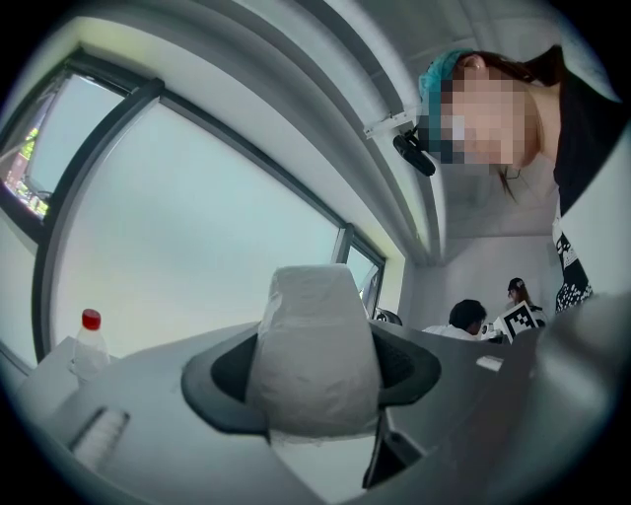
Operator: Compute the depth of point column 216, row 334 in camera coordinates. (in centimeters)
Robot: ~6.9 centimeters
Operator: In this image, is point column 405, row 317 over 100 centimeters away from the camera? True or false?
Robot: True
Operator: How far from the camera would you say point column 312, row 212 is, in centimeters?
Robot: ~112.5 centimeters
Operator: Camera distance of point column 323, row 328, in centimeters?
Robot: ~7.7 centimeters
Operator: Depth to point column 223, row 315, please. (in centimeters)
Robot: ~67.6 centimeters
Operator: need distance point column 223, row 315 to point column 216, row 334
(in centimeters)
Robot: ~80.0 centimeters
